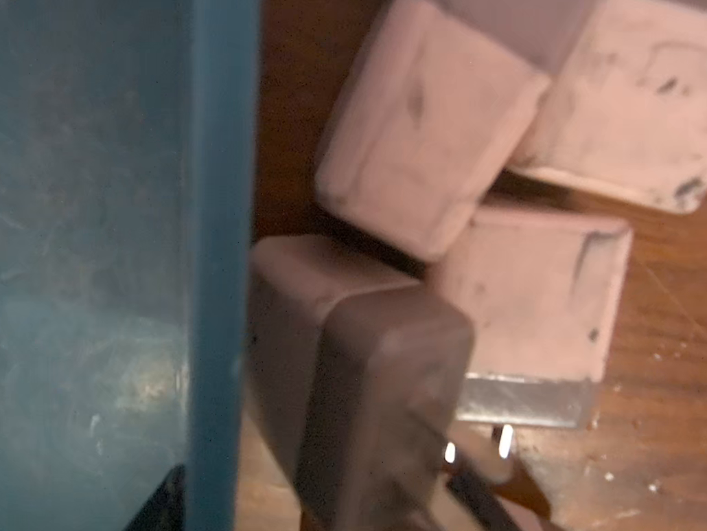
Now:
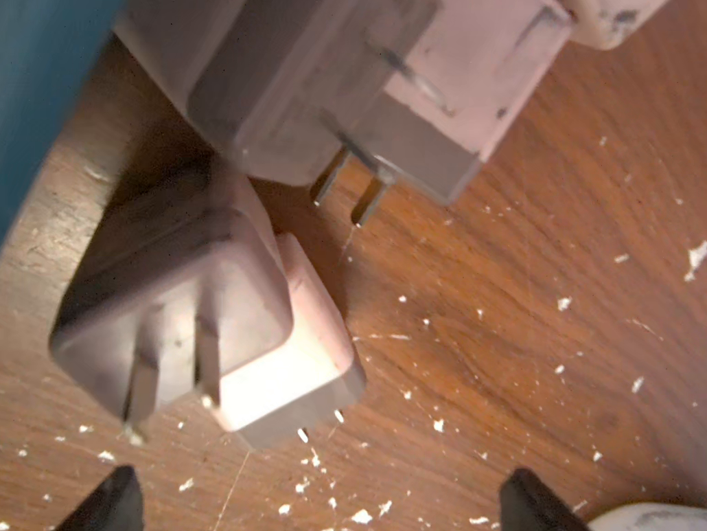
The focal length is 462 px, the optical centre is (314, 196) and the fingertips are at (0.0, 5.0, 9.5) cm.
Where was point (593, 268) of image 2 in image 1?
out of view
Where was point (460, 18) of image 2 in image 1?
[507, 286]
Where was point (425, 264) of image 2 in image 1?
[615, 435]
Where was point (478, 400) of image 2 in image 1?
out of view
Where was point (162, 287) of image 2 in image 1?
out of view
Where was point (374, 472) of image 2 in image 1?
out of view
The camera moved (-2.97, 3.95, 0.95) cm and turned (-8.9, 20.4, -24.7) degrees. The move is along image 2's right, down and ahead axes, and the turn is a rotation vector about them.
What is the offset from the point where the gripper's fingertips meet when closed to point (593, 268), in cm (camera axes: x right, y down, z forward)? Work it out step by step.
Match in image 1: out of view, so can't triangulate
Depth ≈ 16.3 cm
Right of the camera = (x - centre x) × depth / focal length = (593 - 314) × 16.3 / 462 = 9.8 cm
Down from the camera = (y - centre y) × depth / focal length = (268 - 196) × 16.3 / 462 = 2.5 cm
From the fingertips = (right, down, depth) - fingertips = (9.8, 2.5, 16.3) - (0.0, 5.0, 9.5) = (9.8, -2.5, 6.8) cm
Between the fingers? no
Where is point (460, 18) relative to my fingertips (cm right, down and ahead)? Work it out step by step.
Match in image 1: (507, 286)
Lens distortion: small, but non-square pixels can throw off triangulation
Depth ≈ 8.5 cm
Right of the camera ≈ 2.7 cm
Down from the camera ≈ -3.1 cm
From the fingertips = (right, down, depth) - fingertips = (2.7, -3.1, 8.5) - (0.0, 5.0, 9.5) = (2.7, -8.1, -1.0) cm
Between the fingers? no
